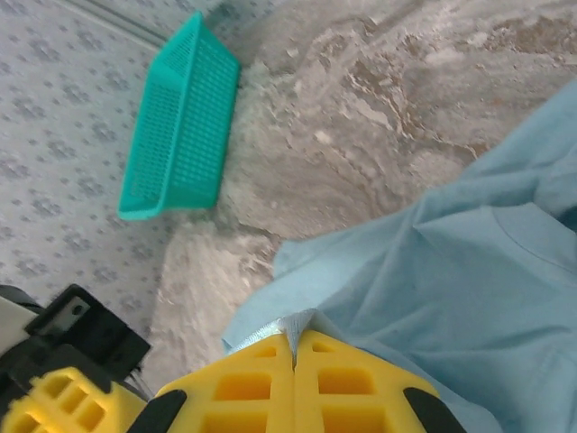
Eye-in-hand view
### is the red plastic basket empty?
The basket is actually teal green, and it looks empty.

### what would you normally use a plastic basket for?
holding and carrying small items

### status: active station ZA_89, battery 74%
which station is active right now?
The active station is ZA_89.

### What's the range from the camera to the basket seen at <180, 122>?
I'd say 53.8 cm.

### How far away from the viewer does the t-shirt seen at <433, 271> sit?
Close to 25.2 cm.

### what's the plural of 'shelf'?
shelves

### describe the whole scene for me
A yellow gripper is pinching a piece of light-blue fabric that lies rumpled on a brown and grey marbled surface. A teal plastic basket sits near the edge of that surface. Behind it is a pale grey background with a floral pattern, and some black hardware shows at the lower left.

